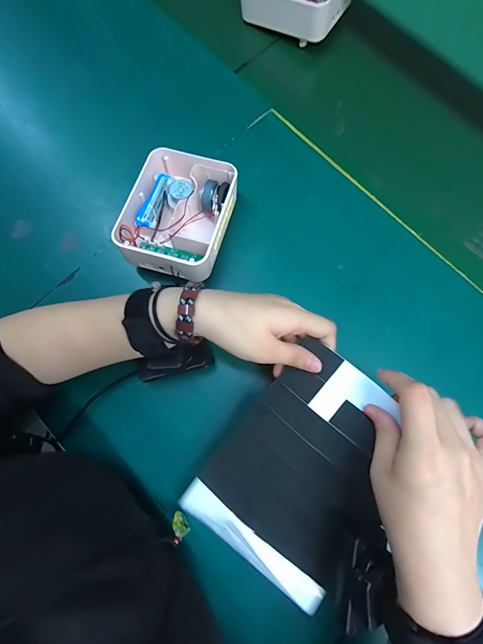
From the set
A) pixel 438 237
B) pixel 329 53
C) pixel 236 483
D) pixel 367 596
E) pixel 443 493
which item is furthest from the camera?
pixel 329 53

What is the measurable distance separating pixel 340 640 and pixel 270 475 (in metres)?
0.130

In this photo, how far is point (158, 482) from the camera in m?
0.307

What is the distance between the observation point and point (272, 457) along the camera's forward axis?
28.7 centimetres

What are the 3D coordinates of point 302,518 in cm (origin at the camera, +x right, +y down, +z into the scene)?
(5.2, 16.6, 26.5)

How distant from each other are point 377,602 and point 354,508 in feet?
0.181

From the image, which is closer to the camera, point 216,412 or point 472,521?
point 472,521

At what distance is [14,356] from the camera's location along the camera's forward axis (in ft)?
0.866

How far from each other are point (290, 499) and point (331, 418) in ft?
0.271

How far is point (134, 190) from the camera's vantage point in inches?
12.69

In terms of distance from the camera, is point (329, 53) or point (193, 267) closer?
point (193, 267)

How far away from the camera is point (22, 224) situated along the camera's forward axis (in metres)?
0.370

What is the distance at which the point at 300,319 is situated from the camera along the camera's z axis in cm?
24.8

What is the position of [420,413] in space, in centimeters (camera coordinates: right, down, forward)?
(11.3, 5.8, 19.8)

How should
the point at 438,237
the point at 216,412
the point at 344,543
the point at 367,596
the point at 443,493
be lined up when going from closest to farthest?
1. the point at 443,493
2. the point at 367,596
3. the point at 344,543
4. the point at 216,412
5. the point at 438,237

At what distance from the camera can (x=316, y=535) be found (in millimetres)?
255

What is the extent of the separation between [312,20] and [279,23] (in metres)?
0.051

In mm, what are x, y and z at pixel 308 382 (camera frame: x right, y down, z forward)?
(56, 51, 264)

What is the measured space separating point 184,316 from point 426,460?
0.603ft

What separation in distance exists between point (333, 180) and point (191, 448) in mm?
342

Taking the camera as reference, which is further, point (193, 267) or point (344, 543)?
point (193, 267)

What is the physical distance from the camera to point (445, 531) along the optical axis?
182 mm

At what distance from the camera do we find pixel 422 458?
0.192 meters
